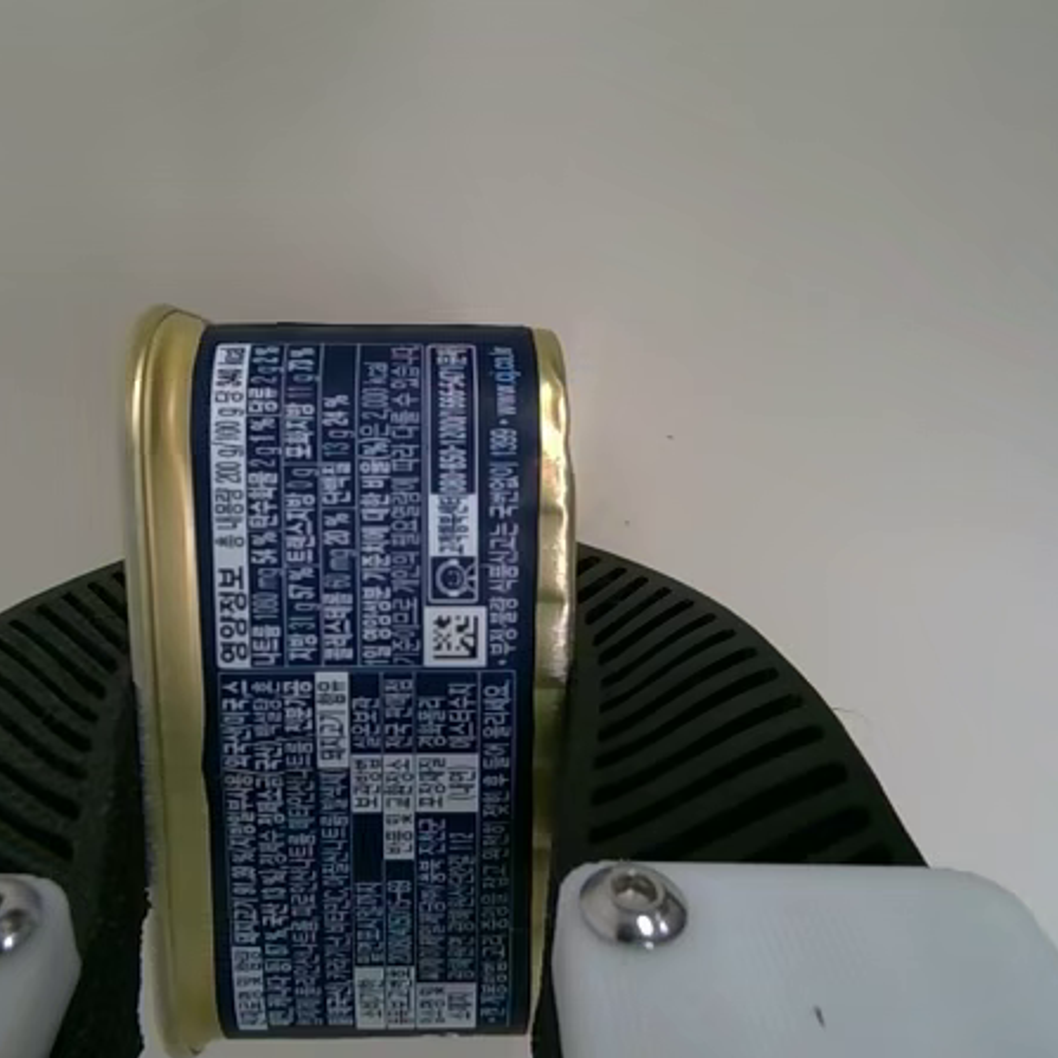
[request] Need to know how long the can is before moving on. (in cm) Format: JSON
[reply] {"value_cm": 8.1}
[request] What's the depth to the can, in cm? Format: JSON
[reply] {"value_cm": 10.0}
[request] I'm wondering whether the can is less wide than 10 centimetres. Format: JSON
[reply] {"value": true}
